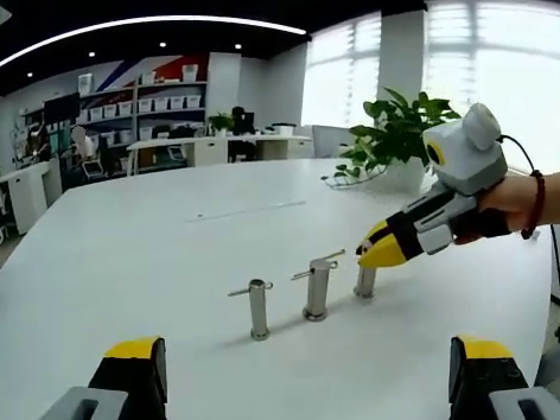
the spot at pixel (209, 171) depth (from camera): 37.9 inches.
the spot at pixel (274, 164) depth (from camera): 44.7 inches.
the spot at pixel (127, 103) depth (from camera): 164.6 inches.
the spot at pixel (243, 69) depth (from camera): 213.3 inches.
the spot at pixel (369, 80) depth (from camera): 122.1 inches.
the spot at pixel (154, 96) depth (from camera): 178.0 inches.
